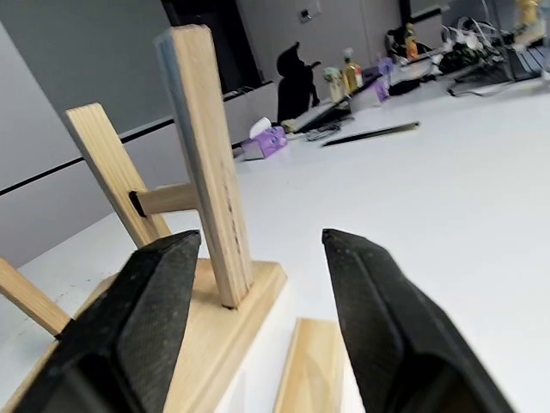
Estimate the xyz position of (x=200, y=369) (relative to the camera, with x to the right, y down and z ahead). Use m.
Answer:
(-0.051, 0.111, 0.197)

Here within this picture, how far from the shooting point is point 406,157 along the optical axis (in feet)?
1.422

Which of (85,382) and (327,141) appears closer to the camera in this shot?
(85,382)

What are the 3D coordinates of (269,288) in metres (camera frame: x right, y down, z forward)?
(0.000, 0.065, 0.254)

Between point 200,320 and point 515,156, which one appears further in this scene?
point 515,156

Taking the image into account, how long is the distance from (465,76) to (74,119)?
0.946m

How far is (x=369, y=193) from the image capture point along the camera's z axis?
1.229 ft

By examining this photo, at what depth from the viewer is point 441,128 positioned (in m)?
0.484

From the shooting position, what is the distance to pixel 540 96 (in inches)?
17.44

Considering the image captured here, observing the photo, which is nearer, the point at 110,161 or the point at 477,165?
the point at 110,161

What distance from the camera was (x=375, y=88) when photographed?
2.690 feet

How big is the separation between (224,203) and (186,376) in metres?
0.133

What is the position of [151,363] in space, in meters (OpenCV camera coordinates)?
(-0.029, 0.035, 0.065)

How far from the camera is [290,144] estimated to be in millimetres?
816

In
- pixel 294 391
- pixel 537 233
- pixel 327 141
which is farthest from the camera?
pixel 327 141

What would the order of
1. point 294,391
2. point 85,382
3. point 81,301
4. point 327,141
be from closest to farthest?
point 85,382 < point 294,391 < point 81,301 < point 327,141

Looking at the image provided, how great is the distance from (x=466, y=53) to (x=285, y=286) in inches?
40.00

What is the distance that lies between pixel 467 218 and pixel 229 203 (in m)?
0.235

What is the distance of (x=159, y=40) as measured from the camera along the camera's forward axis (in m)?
0.153

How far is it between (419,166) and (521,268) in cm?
22.9

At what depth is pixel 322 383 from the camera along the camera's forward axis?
0.535 feet

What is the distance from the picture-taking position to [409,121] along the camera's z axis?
587mm

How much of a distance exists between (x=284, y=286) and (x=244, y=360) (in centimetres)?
8.2
